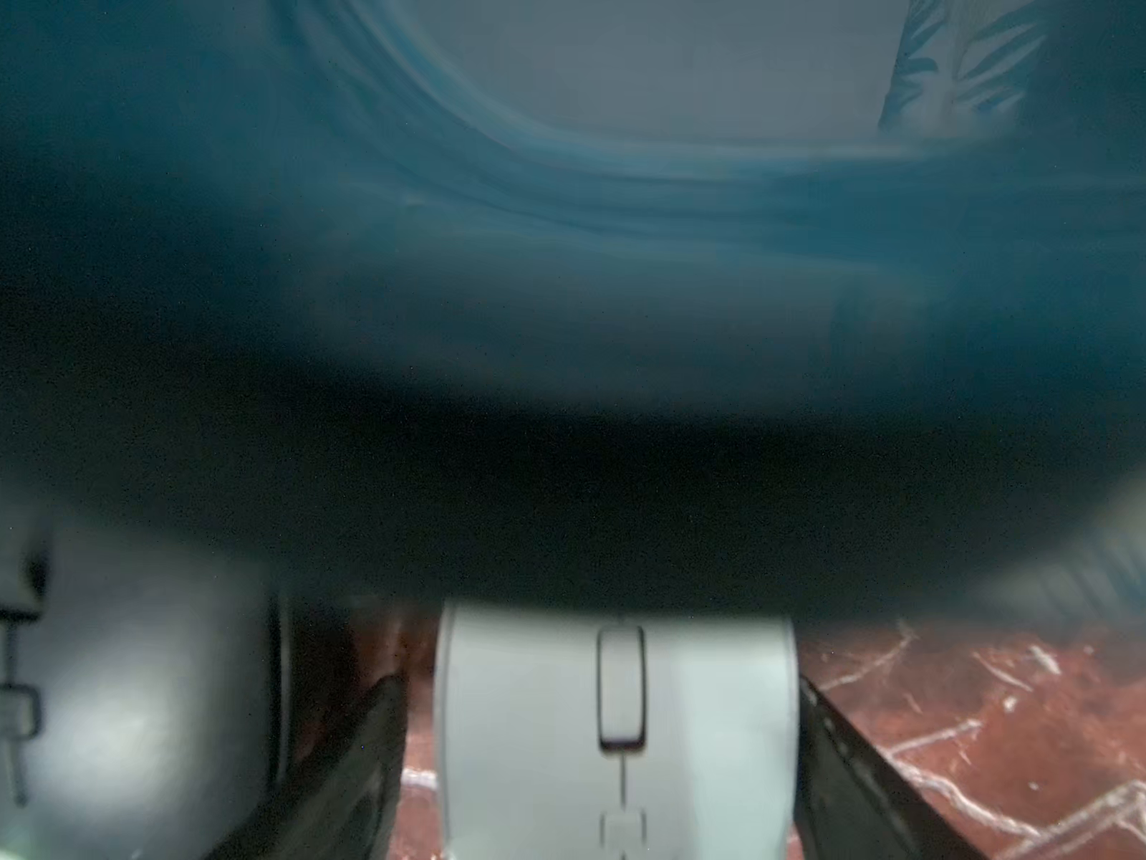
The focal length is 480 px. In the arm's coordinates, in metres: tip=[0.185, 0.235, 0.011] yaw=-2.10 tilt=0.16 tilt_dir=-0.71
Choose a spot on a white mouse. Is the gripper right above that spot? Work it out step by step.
White mouse: pixel (613, 729)
Where the gripper would land: (594, 701)
Gap right in the picture ~ 0.002 m
Gap up in the picture ~ 0.017 m (measured in the arm's xy plane; from this camera angle, the point appears below the landing spot)
Picture right, in the arm's axes = (cos(yaw), sin(yaw)) = (cos(-2.10), sin(-2.10)) = (-0.505, -0.863)
Picture up, in the arm's axes = (-sin(yaw), cos(yaw)) = (0.863, -0.505)
Move = gap right * picture right + gap up * picture up = 0.002 * (-0.505, -0.863) + 0.017 * (0.863, -0.505) = (0.014, -0.010) m
Goal = tip + move = (0.185, 0.235) + (0.014, -0.010) = (0.199, 0.225) m
Length of the move = sqrt(0.014**2 + (-0.010)**2) = 0.017 m
Lined up (within 0.02 m)? 0.017 < 0.02, so yes
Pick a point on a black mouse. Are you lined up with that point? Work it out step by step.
Black mouse: pixel (137, 708)
Where the gripper would land: (594, 701)
Gap right in the picture ~ -0.062 m
Gap up in the picture ~ 0.024 m
Picture right, in the arm's axes = (cos(yaw), sin(yaw)) = (cos(-2.10), sin(-2.10)) = (-0.505, -0.863)
Picture up, in the arm's axes = (-sin(yaw), cos(yaw)) = (0.863, -0.505)
Move = gap right * picture right + gap up * picture up = -0.062 * (-0.505, -0.863) + 0.024 * (0.863, -0.505) = (0.052, 0.041) m
Goal = tip + move = (0.185, 0.235) + (0.052, 0.041) = (0.237, 0.276) m
Length of the move = sqrt(0.052**2 + 0.041**2) = 0.066 m
Lined up (within 0.02 m)? 0.066 >= 0.02, so no
